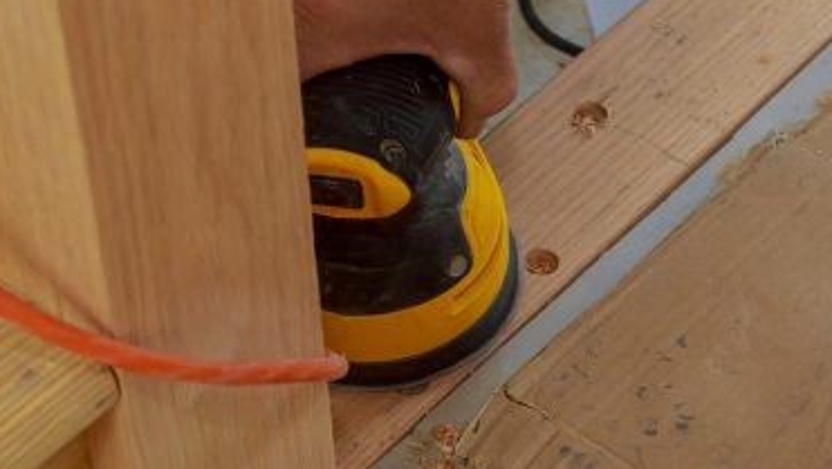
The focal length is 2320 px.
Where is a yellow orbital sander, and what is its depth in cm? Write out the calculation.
Location: (402, 223)
Edge pixels: (375, 59), (429, 375)
Apparent size = sqrt((429 - 375)**2 + (375 - 59)**2) = 321 px
Actual size ~ 17.2 cm
Depth = focal length * actual size / apparent size = 2320 * 17.2 / 321 = 124.3 cm
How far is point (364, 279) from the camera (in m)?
1.241
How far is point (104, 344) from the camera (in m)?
1.038
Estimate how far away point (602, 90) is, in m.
1.381
